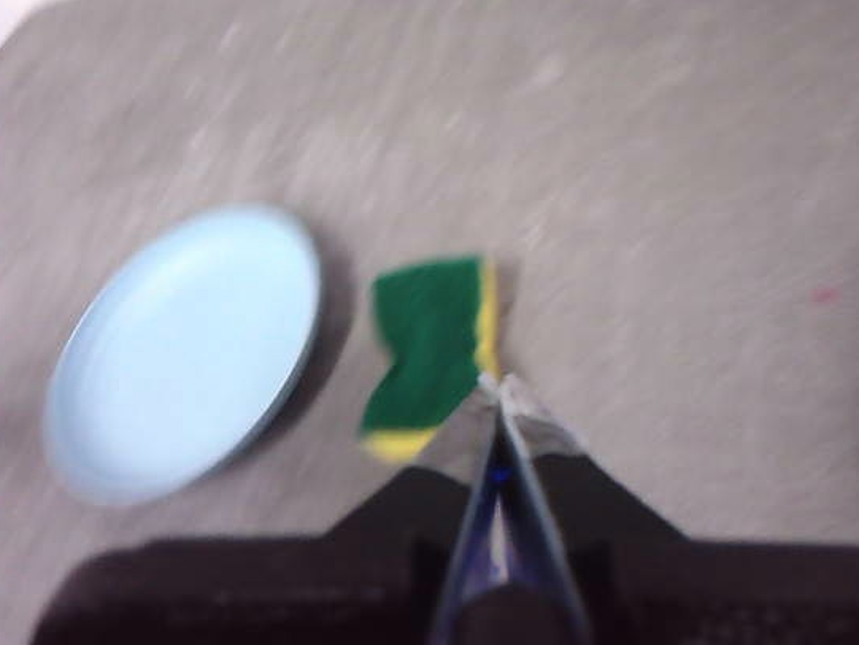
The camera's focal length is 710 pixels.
The cloth at pixel column 432, row 351 within 7 inches of the fingers' ends? Write 1 for yes and 0 for no.
Answer:
0
In gripper-forward terms, how far away is the plate at pixel column 183, row 348 from the tips (inches)? Roughly is fine.
Answer:
12 inches or so.
Does the end effector need a leftward or rightward shift to align with the plate at pixel column 183, row 348?
Answer:
Should be left.
